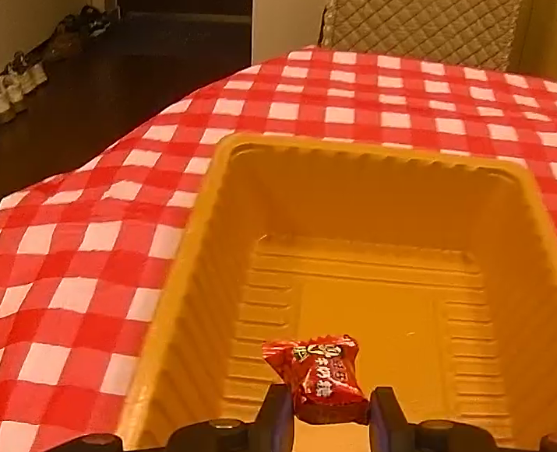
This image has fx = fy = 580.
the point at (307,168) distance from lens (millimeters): 387
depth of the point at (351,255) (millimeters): 392
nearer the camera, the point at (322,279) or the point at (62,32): point at (322,279)
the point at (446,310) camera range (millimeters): 353
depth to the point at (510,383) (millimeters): 298
